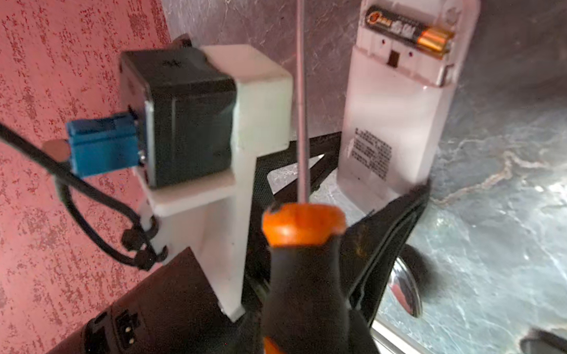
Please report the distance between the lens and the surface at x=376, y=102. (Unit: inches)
Estimated at 6.7 in.
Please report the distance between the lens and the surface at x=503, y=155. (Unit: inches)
Estimated at 5.5 in.
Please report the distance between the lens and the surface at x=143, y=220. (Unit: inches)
Estimated at 4.6 in.
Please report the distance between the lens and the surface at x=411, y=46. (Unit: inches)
Estimated at 5.7 in.
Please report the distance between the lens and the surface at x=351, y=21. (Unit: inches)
Estimated at 7.5 in.
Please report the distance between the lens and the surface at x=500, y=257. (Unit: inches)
Estimated at 6.3 in.
